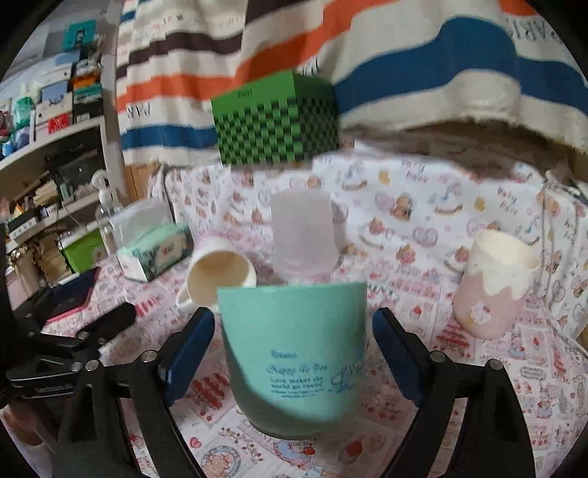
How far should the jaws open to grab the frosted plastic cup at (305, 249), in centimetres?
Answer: 8.3 centimetres
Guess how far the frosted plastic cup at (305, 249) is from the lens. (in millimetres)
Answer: 304 millimetres
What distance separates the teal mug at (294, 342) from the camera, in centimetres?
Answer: 7.8 centimetres
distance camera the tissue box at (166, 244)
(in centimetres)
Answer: 35.3 centimetres
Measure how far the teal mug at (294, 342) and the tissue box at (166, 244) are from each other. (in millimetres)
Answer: 359 millimetres
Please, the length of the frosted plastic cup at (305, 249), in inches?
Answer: 4.7 inches
